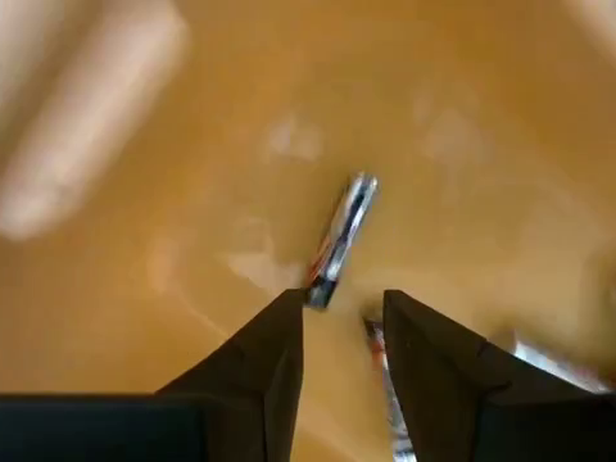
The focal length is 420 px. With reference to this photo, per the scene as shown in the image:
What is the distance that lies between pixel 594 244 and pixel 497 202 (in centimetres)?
3.2

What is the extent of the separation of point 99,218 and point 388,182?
88 millimetres

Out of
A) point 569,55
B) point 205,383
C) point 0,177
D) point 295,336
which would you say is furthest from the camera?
point 0,177

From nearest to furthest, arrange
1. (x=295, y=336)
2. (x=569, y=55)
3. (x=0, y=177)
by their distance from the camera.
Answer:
1. (x=295, y=336)
2. (x=569, y=55)
3. (x=0, y=177)

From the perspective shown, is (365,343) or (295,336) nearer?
(295,336)

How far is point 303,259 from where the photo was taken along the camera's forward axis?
0.13 meters

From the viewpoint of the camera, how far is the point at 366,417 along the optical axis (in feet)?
0.46

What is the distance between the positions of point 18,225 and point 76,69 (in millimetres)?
53

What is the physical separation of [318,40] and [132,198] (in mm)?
71

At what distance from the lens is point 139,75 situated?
0.12 m

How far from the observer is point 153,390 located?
5.51 inches

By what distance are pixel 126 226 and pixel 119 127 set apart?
0.03 metres

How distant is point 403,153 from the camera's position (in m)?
0.12

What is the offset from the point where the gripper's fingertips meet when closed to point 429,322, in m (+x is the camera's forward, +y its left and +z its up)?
(-0.026, -0.013, 0.002)

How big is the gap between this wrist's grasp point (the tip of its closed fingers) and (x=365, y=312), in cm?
2.3

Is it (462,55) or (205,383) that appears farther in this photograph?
(462,55)

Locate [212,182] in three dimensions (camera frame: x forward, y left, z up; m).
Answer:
(0.124, 0.028, 0.014)

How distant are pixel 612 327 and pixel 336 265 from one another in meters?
0.09

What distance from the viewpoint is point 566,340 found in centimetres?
12.8

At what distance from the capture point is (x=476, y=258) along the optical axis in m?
0.12

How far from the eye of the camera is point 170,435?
0.113 ft

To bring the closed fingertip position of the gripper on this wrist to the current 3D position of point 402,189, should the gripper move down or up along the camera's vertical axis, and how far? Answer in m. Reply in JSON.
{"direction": "up", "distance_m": 0.032}

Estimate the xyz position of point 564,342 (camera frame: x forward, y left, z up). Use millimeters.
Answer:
(128, -80, -35)

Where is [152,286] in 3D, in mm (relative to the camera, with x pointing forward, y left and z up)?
(133, 50, -18)

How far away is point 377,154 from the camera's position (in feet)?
0.39

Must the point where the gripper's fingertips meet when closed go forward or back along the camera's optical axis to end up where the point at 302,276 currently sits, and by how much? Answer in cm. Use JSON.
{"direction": "forward", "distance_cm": 2.0}
